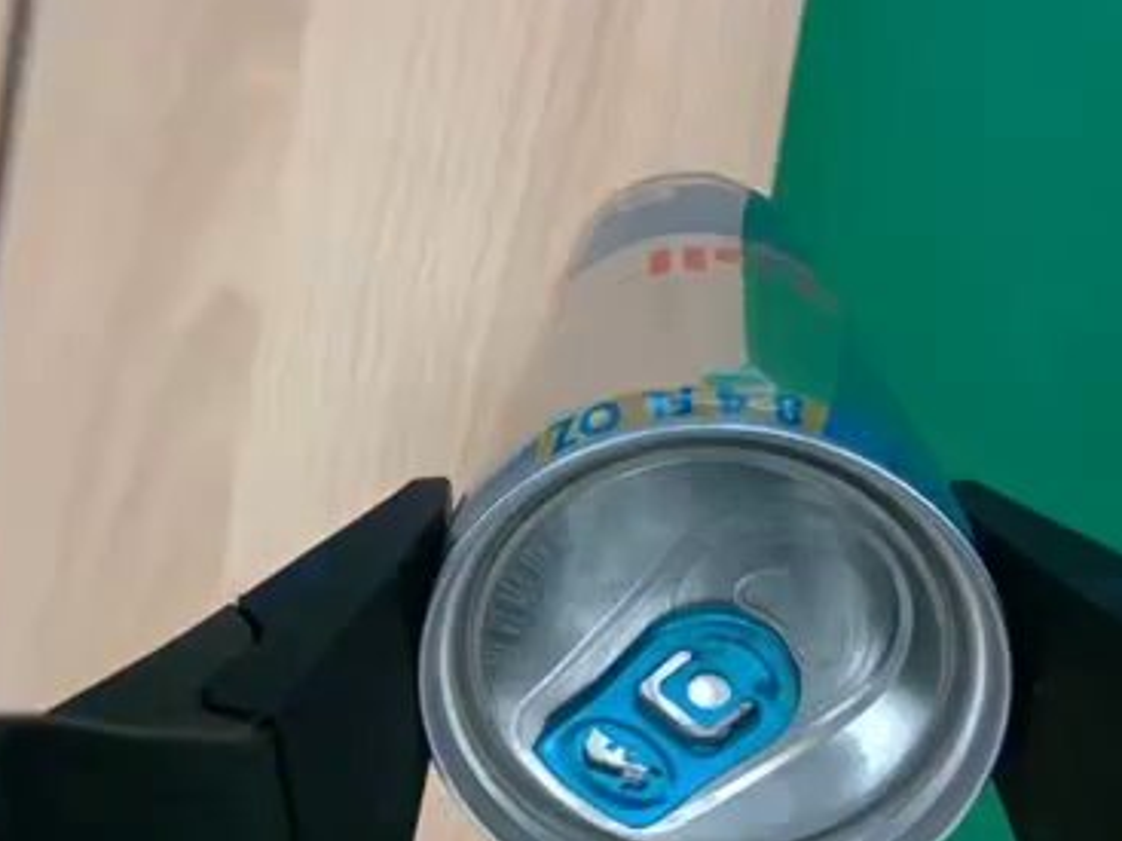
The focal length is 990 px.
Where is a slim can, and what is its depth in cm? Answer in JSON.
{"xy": [719, 640], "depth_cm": 8.2}
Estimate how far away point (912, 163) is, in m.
0.30
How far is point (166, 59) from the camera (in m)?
0.26
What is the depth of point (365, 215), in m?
0.26
